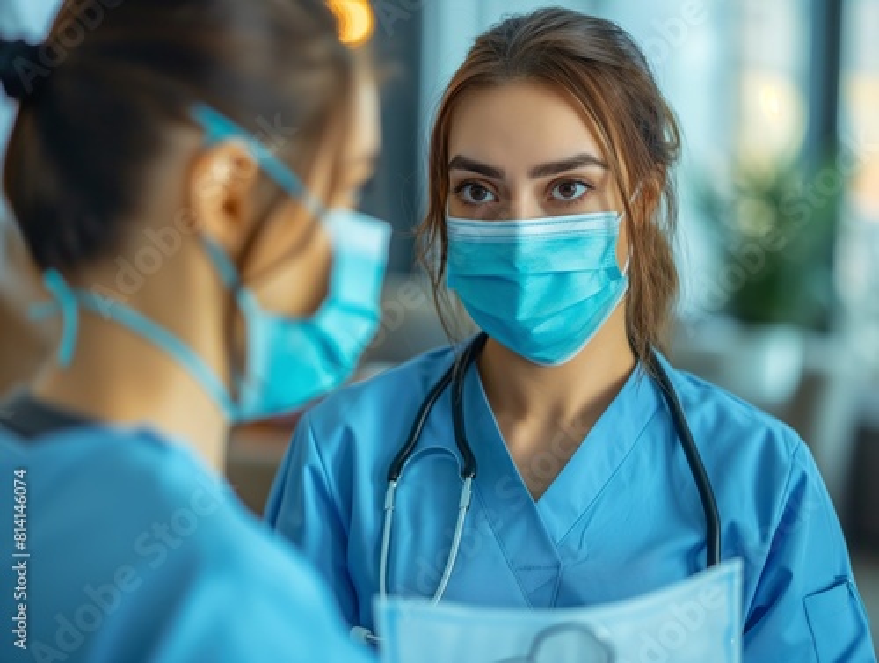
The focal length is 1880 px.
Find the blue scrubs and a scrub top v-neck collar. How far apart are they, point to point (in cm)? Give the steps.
Blue scrubs: at (579, 512), depth ≈ 129.7 cm
Scrub top v-neck collar: at (568, 479), depth ≈ 131.0 cm
Offset across the image ≈ 2.3 cm
Depth offset = 131.0 − 129.7 = 1.3 cm
Straight-line distance = √(offset across the image² + depth offset²) = √(2.3² + 1.3²) = 2.6 cm
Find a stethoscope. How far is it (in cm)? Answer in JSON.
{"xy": [472, 466], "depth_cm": 128.9}
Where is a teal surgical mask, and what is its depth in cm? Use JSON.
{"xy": [269, 335], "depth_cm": 106.9}
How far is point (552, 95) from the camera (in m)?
1.264
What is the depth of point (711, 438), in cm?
130.5
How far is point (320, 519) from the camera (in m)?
1.312
